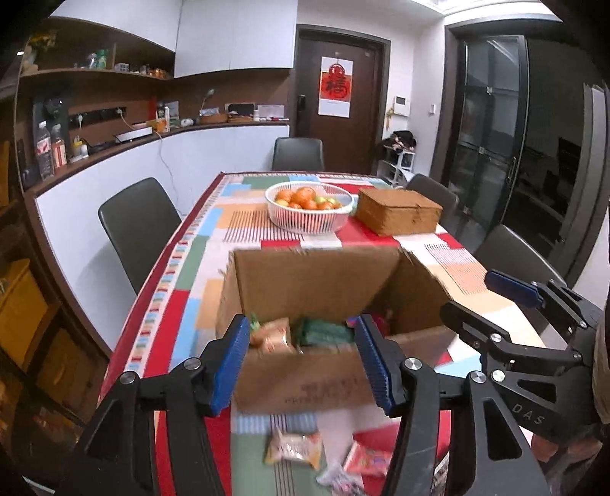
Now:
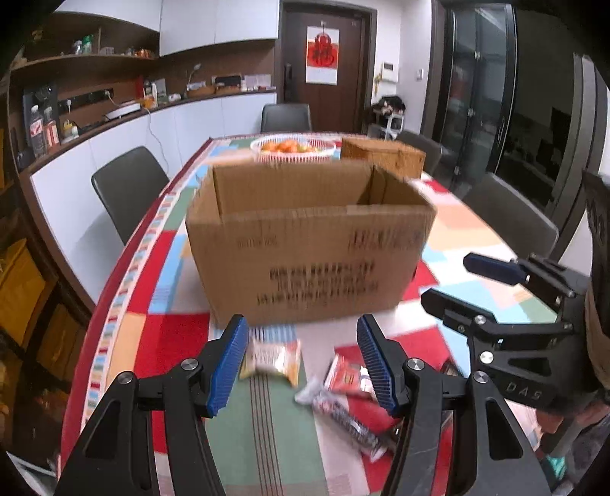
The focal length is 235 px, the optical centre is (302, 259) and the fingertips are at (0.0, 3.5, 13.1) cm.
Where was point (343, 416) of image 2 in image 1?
[359, 493]
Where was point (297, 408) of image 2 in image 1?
[318, 487]
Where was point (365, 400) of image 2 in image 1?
[378, 479]
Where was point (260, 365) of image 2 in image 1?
[285, 455]
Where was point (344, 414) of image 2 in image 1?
[360, 491]
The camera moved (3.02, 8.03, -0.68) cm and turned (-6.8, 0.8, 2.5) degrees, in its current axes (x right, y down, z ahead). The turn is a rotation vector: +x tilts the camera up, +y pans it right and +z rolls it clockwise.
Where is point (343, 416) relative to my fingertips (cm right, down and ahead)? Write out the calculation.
In image 1: (359, 493)
Lens distortion: too large to triangulate
Depth by eye ≈ 18.3 cm
Right of the camera ≈ 3.9 cm
Down from the camera ≈ 14.7 cm
From the fingertips = (right, down, depth) - fingertips = (3.9, 14.7, 18.3) - (0.0, 3.5, 13.1) = (3.9, 11.2, 5.2) cm
Would the fingertips close on that exact spot? no
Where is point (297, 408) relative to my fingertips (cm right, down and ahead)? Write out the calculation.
In image 1: (318, 487)
Lens distortion: too large to triangulate
Depth by eye ≈ 20.2 cm
Right of the camera ≈ -0.5 cm
Down from the camera ≈ 14.9 cm
From the fingertips = (right, down, depth) - fingertips = (-0.5, 14.9, 20.2) - (0.0, 3.5, 13.1) = (-0.5, 11.4, 7.1) cm
Would the fingertips close on that exact spot? no
